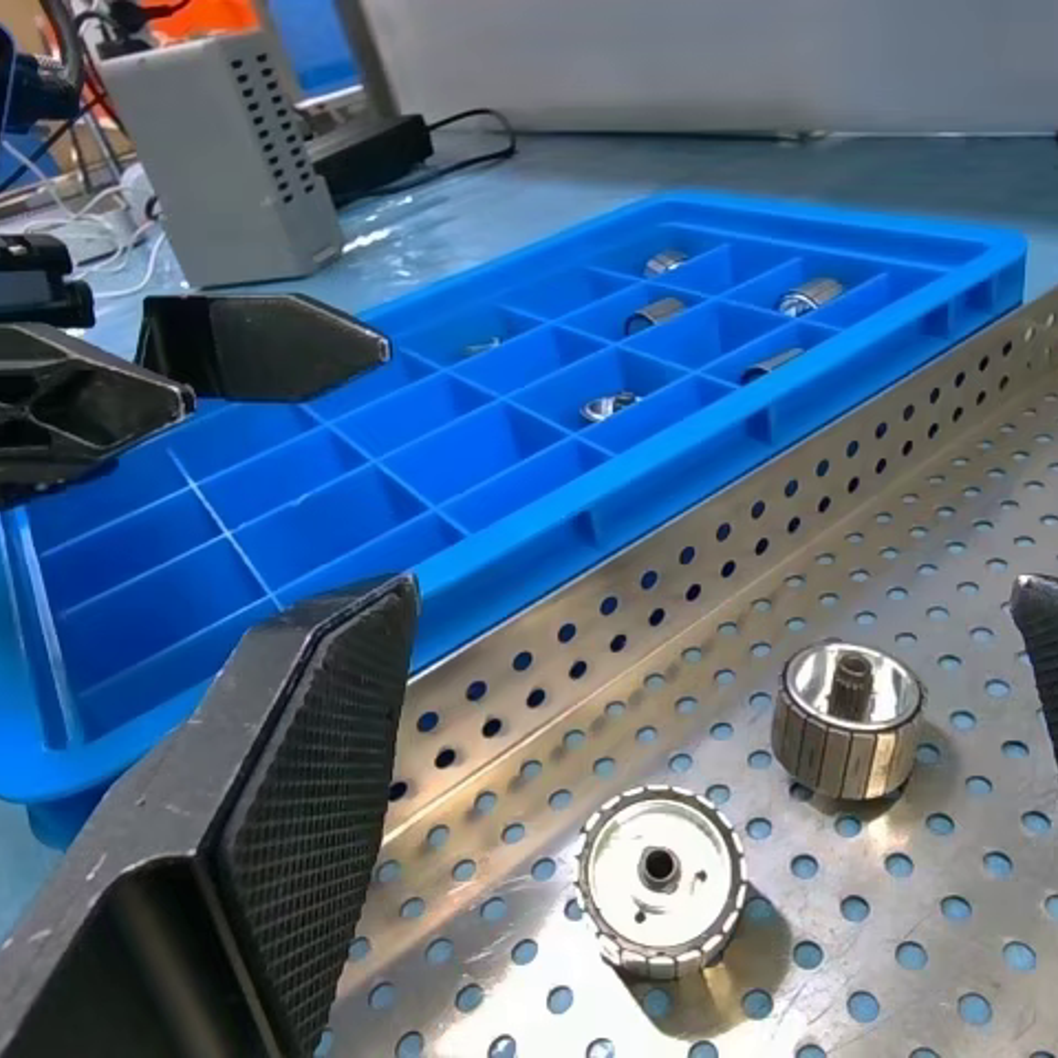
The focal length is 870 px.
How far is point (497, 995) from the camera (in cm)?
18.5
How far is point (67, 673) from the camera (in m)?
0.234
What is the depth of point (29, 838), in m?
0.220
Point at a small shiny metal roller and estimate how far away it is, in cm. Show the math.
Location: (810, 296)
Opposite edges: (782, 310), (837, 282)
Span in the image = √((837 - 782)² + (310 - 282)²) = 62 px
True span ≈ 2.7 cm
Depth = focal length × true span / span in the image = 870 × 2.7 / 62 = 37.9 cm
